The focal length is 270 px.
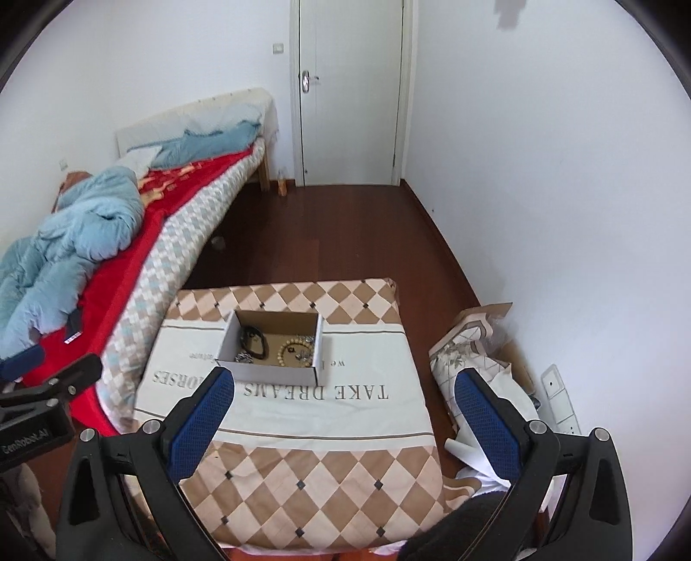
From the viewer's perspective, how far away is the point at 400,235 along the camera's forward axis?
1.668m

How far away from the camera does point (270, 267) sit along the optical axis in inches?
55.69

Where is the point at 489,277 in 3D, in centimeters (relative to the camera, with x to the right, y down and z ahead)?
(63.6, -7.0, 103.9)

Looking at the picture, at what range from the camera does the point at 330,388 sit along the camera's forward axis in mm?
465

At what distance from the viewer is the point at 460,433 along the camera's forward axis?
0.651 meters

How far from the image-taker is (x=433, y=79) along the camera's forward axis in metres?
1.248

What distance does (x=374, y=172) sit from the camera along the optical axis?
219.8 cm

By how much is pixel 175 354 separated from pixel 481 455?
81.6 cm

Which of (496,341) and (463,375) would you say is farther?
(496,341)

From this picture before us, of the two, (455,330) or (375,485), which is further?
(455,330)

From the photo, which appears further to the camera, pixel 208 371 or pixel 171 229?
pixel 171 229

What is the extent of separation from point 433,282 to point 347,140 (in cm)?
144.2

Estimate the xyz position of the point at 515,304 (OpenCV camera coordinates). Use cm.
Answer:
(64.4, 4.0, 84.9)

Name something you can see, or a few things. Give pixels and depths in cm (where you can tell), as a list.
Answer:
- black band (255, 340)
- cloth-covered table (311, 457): 37.0 cm
- wooden bead bracelet (286, 352)
- white cardboard box (268, 370): 42.7 cm

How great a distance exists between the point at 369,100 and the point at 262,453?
2283 mm

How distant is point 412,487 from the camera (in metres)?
0.330

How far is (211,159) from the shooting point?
4.765 feet

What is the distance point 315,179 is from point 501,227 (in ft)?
5.729
